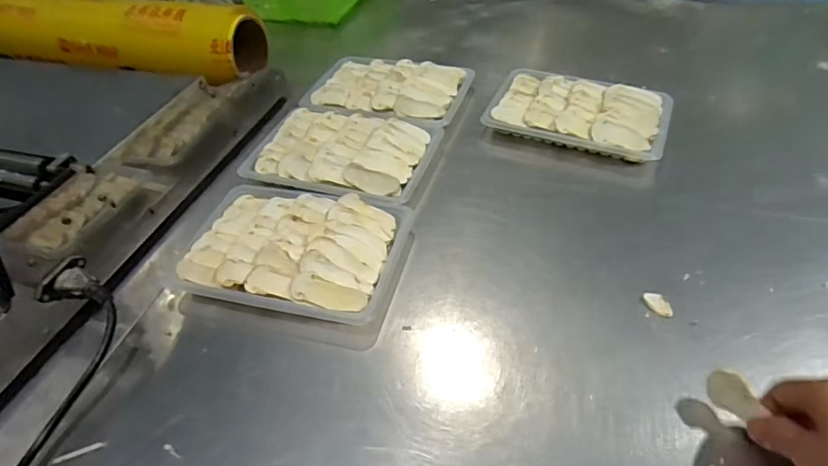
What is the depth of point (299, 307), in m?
0.47
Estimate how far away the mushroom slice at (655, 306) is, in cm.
43.2
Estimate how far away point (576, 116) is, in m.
0.61
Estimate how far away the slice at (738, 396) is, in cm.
34.7
